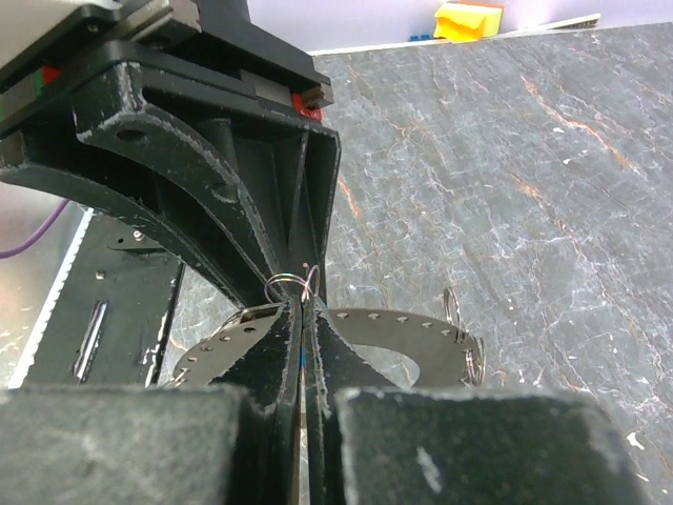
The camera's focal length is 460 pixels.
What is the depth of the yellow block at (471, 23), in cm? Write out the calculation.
True size ≈ 8.2 cm
Opposite edges: (436, 21), (498, 25)
Size in the image = √((498 - 436)² + (25 - 21)²) = 62 px
Depth = focal length × true size / size in the image = 460 × 8.2 / 62 = 60.8 cm
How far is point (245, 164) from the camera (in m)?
0.151
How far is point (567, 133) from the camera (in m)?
0.475
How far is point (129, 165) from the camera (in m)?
0.142
